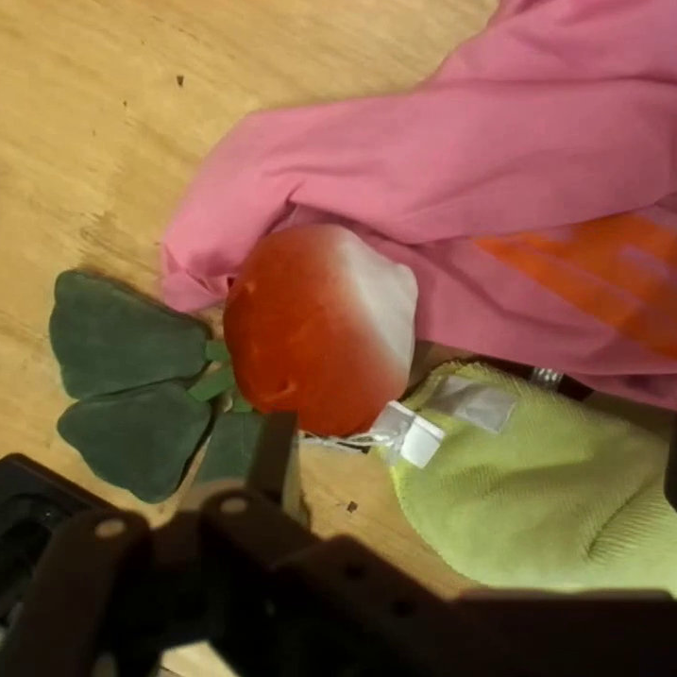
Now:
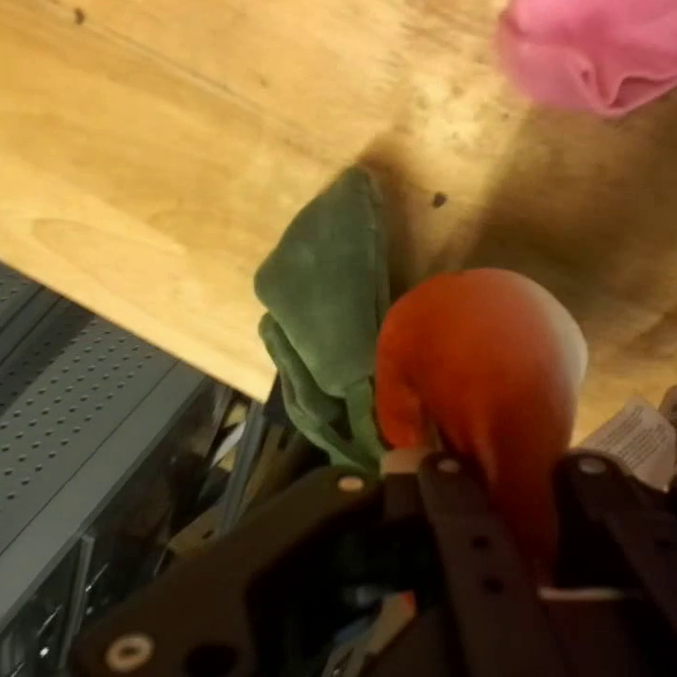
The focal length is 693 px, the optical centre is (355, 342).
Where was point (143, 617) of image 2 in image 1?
on the gripper
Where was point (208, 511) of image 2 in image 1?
out of view
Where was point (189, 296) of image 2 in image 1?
out of view
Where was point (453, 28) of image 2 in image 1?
[112, 256]
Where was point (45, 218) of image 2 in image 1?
out of view
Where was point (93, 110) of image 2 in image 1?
out of view
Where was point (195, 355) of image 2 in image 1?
out of view
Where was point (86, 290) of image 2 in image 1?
out of view
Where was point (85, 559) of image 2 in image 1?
out of view
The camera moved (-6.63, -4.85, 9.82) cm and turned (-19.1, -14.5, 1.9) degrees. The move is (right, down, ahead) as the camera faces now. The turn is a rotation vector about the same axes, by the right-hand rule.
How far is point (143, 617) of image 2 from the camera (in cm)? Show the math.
In image 1: it moves with the camera, so can't triangulate
Estimated depth ≈ 8.8 cm
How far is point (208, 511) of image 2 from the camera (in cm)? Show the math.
In image 1: out of view, so can't triangulate
Estimated depth ≈ 195.9 cm
